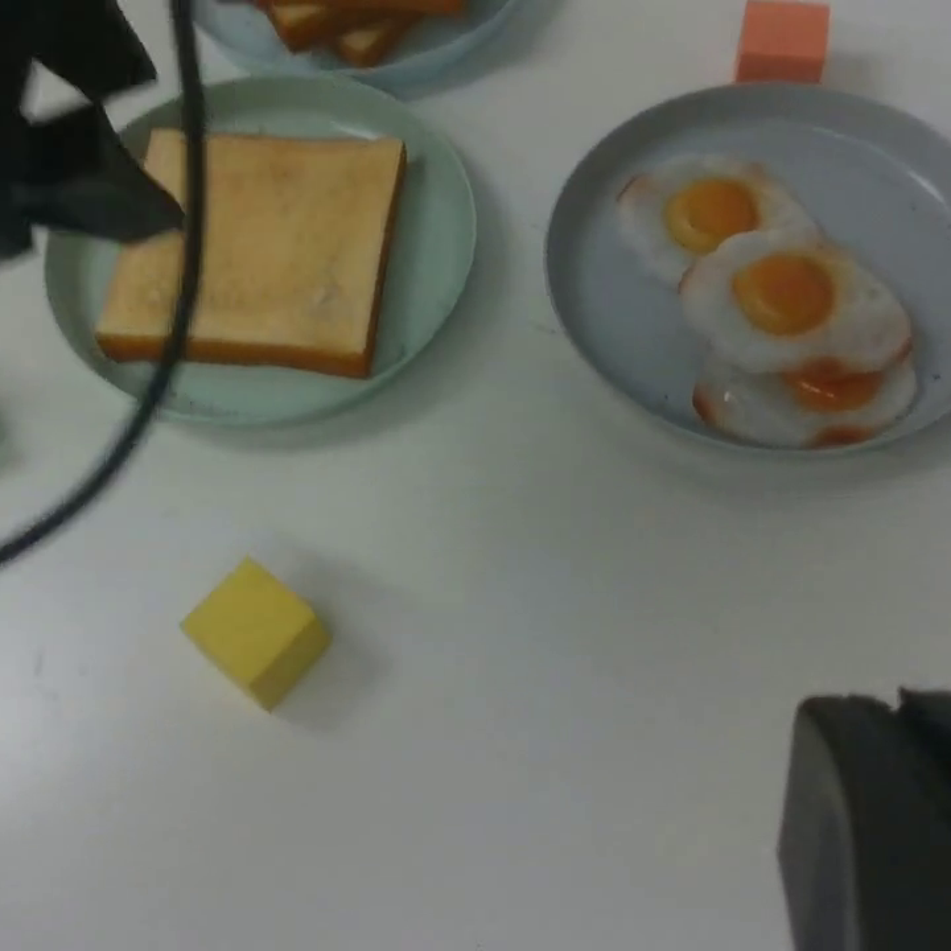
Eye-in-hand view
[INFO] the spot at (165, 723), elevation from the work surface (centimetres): 0.0
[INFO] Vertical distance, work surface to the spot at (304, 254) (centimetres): 2.3
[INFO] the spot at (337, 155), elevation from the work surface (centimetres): 2.3
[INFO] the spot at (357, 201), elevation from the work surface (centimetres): 2.3
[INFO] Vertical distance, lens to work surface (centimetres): 42.0
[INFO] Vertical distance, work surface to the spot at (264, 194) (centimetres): 2.3
